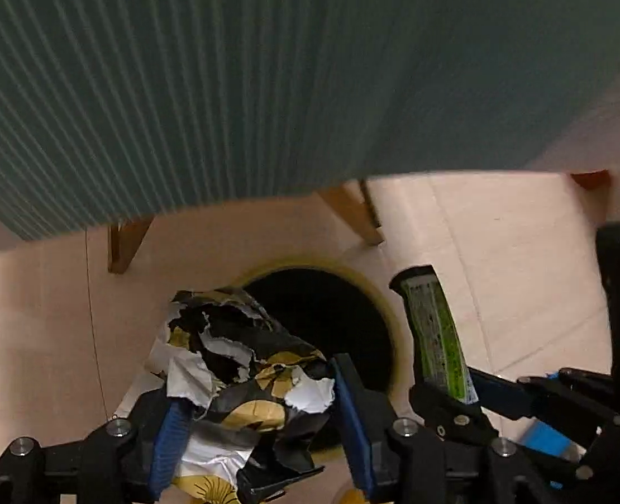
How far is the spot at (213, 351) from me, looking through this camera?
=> 10.1 centimeters
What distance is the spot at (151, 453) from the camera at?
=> 6.2 centimeters
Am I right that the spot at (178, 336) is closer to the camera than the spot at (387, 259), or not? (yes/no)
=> yes
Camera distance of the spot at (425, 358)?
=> 17.2 centimeters
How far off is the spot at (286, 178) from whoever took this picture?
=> 11.8 centimeters
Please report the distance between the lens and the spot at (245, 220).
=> 66.7 centimeters
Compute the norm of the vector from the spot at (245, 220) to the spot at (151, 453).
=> 62.2 centimeters
